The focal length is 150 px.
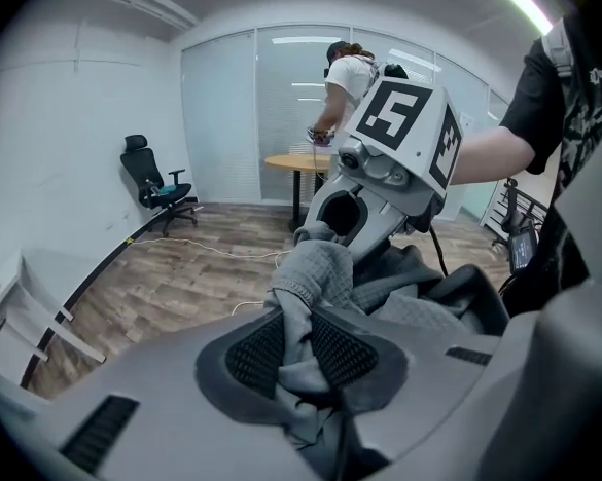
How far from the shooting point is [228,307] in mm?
909

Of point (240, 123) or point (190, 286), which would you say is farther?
point (240, 123)

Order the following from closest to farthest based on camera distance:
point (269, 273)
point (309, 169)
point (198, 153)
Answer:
1. point (309, 169)
2. point (269, 273)
3. point (198, 153)

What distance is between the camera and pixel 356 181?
0.146m

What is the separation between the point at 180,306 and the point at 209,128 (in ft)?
6.912

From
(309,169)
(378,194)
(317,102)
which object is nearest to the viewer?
(378,194)

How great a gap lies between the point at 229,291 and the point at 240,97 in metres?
2.127

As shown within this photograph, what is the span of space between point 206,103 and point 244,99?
1.795 ft

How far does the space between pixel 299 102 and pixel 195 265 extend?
202.8cm

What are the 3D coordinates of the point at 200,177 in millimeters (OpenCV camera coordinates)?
(-1531, -949, 2000)

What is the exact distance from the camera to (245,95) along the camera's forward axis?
1358 mm

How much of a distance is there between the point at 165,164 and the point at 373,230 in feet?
8.356

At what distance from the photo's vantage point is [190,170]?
6.359 ft

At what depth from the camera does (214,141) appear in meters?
1.696

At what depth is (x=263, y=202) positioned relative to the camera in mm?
2197

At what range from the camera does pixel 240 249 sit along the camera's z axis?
1.378 meters

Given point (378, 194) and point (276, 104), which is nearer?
point (378, 194)

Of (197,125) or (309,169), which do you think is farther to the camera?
(197,125)

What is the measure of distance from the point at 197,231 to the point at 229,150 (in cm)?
114.7

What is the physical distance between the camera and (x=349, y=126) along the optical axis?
126mm

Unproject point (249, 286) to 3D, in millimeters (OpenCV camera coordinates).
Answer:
(-368, 331, 1064)

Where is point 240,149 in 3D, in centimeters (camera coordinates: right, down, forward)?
(-79.6, -118.7, 176.4)

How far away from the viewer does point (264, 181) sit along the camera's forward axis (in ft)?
6.594
